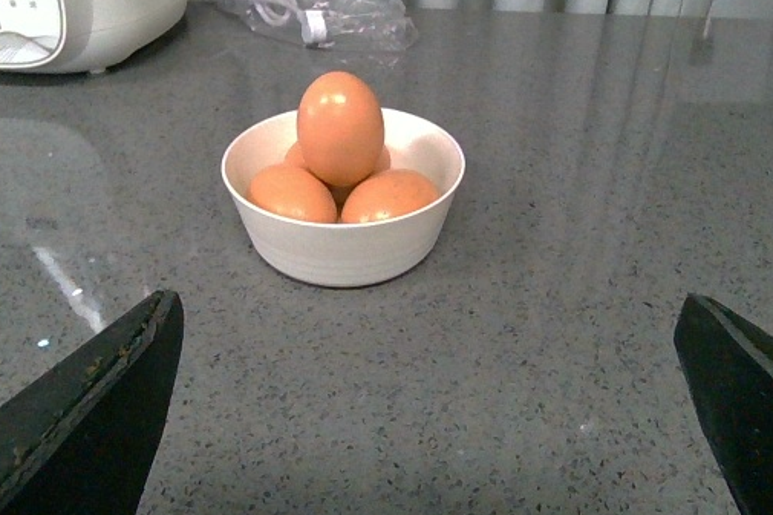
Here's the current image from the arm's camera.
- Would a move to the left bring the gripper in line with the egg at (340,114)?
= Yes.
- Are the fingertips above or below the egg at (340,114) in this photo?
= Below.
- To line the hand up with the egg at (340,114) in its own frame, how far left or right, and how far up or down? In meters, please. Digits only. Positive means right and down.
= [-0.022, 0.047]
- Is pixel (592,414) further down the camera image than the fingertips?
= Yes.
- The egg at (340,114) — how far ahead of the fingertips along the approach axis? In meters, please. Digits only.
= 0.182
